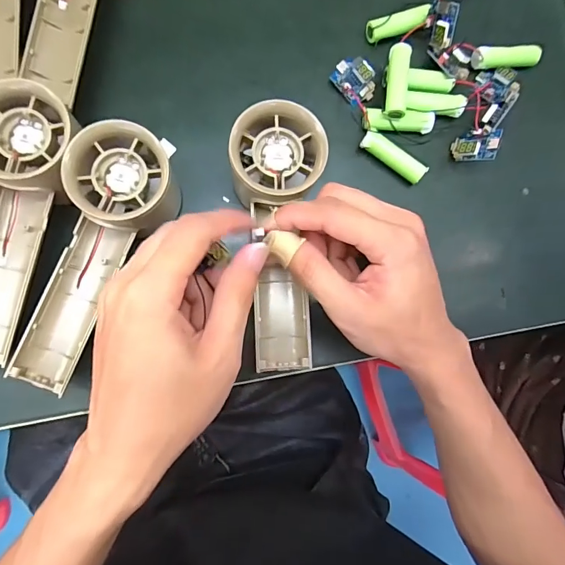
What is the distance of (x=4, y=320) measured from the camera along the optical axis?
0.239 metres

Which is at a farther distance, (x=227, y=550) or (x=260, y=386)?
(x=260, y=386)

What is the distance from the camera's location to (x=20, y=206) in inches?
9.52

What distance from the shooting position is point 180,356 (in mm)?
177

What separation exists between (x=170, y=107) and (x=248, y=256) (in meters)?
0.155

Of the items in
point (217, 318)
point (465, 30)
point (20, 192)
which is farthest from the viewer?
point (465, 30)

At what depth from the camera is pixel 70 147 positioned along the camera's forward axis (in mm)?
219

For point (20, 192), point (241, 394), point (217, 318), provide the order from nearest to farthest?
point (217, 318) → point (20, 192) → point (241, 394)

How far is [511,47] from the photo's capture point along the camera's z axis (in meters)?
0.298

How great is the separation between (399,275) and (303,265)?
50 mm

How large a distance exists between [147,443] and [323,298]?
110 millimetres

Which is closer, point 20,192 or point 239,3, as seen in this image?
point 20,192

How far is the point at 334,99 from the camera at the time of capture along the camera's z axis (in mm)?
298

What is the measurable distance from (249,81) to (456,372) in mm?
250

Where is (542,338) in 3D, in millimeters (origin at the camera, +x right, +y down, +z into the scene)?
(307, 67, 477)

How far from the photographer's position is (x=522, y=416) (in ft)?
1.572

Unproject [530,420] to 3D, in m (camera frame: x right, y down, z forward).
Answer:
(0.290, 0.161, 0.469)

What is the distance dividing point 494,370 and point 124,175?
491 millimetres

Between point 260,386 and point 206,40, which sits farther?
point 260,386

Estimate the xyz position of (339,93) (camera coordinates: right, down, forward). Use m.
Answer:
(0.042, -0.139, 0.297)

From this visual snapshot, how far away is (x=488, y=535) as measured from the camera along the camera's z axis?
0.943 ft

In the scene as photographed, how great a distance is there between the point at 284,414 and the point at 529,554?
0.237 meters

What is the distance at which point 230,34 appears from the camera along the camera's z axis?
0.304 metres
